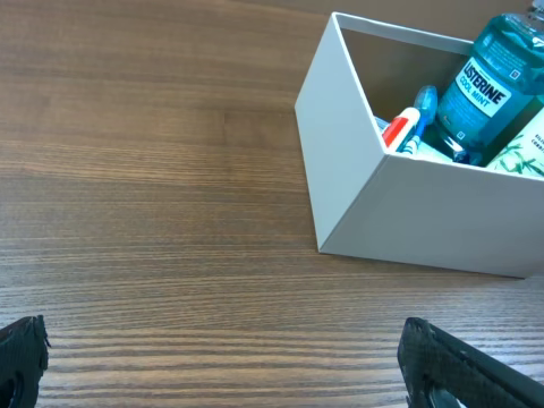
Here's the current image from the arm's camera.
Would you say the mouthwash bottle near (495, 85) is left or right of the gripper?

right

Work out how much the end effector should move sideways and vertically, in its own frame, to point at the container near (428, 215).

right 0.133 meters; down 0.039 meters

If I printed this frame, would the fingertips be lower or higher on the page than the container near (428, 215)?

lower

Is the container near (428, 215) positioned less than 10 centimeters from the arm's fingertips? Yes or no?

no

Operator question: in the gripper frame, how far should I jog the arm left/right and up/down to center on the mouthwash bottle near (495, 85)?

right 0.222 meters; up 0.029 meters

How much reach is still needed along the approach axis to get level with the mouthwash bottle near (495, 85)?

0.241 meters

